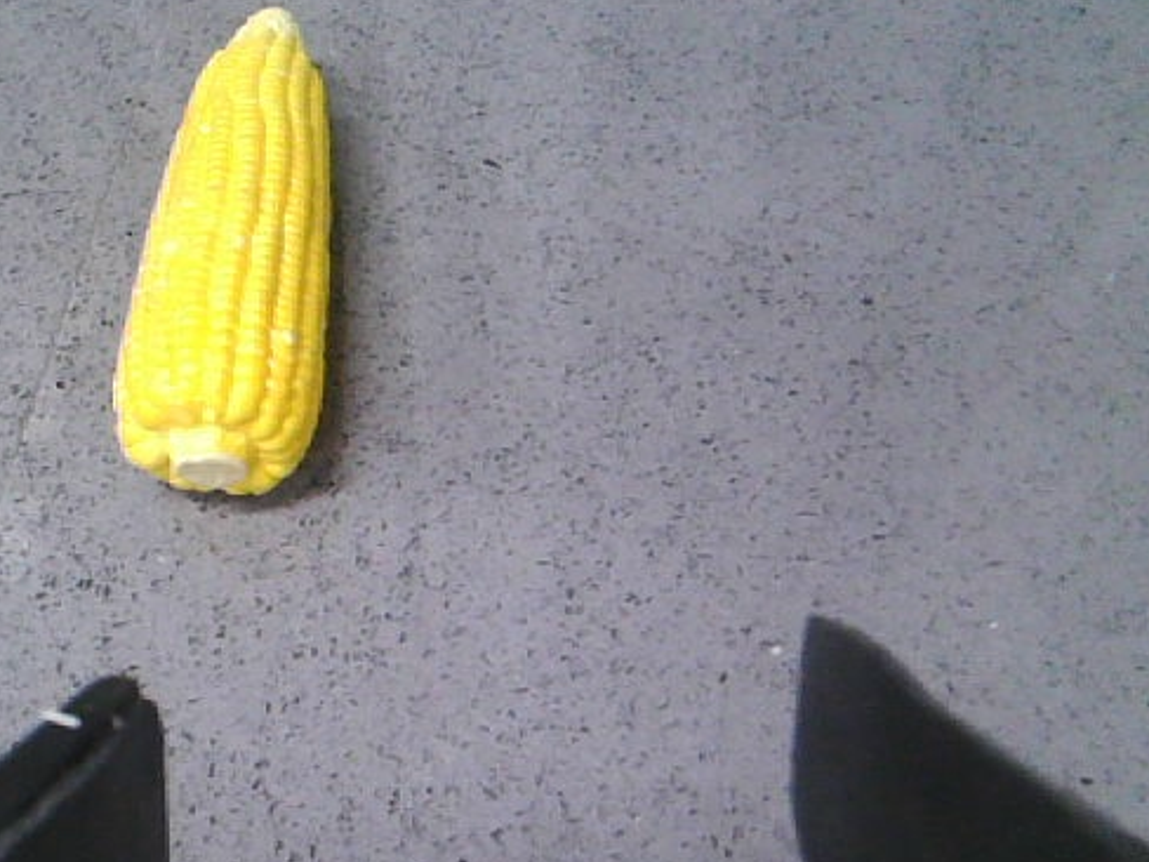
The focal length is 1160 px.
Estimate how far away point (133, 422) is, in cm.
28.3
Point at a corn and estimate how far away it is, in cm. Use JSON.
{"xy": [222, 345], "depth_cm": 28.1}
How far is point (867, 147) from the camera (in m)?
0.385
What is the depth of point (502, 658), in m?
0.279
